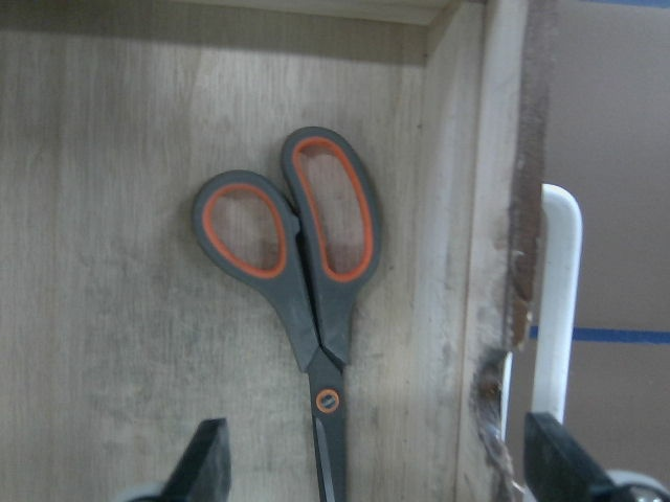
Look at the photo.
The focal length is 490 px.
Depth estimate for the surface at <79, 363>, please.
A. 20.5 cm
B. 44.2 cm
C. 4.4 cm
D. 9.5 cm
A
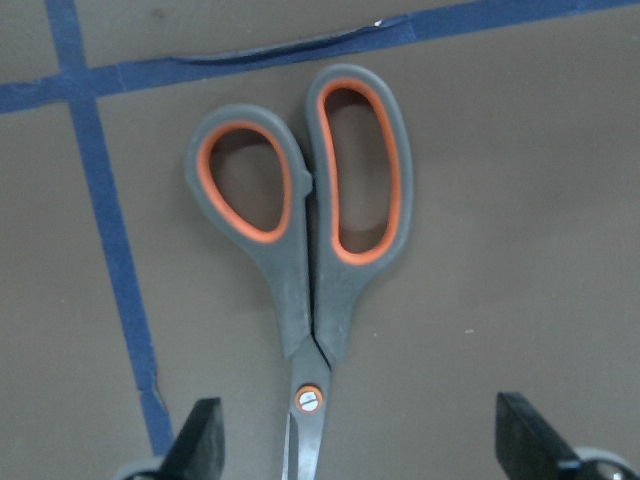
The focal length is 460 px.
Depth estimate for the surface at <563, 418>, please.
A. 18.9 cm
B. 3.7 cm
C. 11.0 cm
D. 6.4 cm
A
